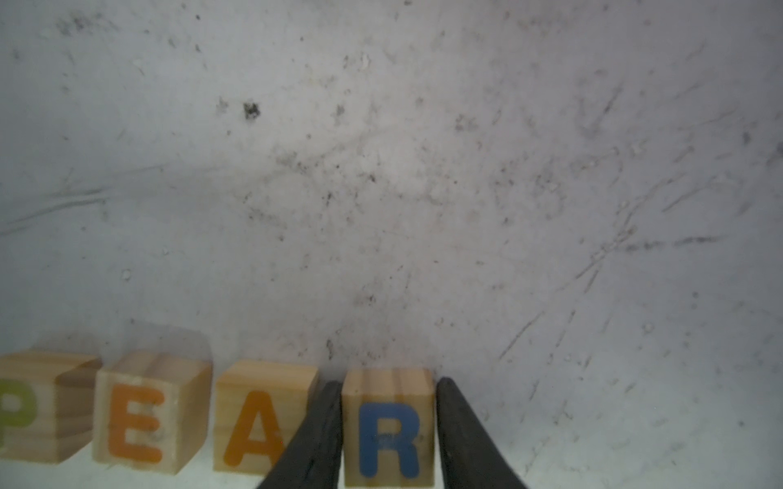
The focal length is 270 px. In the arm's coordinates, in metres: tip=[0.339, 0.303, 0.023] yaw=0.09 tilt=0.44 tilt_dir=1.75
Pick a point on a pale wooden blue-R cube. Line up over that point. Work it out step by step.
Pale wooden blue-R cube: at (388, 441)
Where the gripper would land: (388, 395)
Offset right in the picture ≈ 0.000 m
Offset up in the picture ≈ -0.006 m
Picture right, in the arm's axes = (cos(yaw), sin(yaw)) = (cos(0.09), sin(0.09)) = (0.996, 0.090)
Picture up, in the arm's axes = (-sin(yaw), cos(yaw)) = (-0.090, 0.996)
Move = offset right × picture right + offset up × picture up = 0.000 × (0.996, 0.090) + (-0.006) × (-0.090, 0.996) = (0.001, -0.006) m
Target = tip + move = (0.339, 0.303) + (0.001, -0.006) = (0.340, 0.297) m
Length of the move = √(0.001² + (-0.006)²) = 0.006 m
Lined up already (within 0.02 m)? 0.006 < 0.02, so yes
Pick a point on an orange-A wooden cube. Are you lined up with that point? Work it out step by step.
Orange-A wooden cube: at (258, 424)
Where the gripper would land: (388, 395)
Offset right in the picture ≈ -0.042 m
Offset up in the picture ≈ -0.006 m
Picture right, in the arm's axes = (cos(yaw), sin(yaw)) = (cos(0.09), sin(0.09)) = (0.996, 0.090)
Picture up, in the arm's axes = (-sin(yaw), cos(yaw)) = (-0.090, 0.996)
Move = offset right × picture right + offset up × picture up = -0.042 × (0.996, 0.090) + (-0.006) × (-0.090, 0.996) = (-0.041, -0.010) m
Target = tip + move = (0.339, 0.303) + (-0.041, -0.010) = (0.298, 0.293) m
Length of the move = √((-0.041)² + (-0.010)²) = 0.042 m
Lined up (within 0.02 m)? 0.042 ≥ 0.02, so no
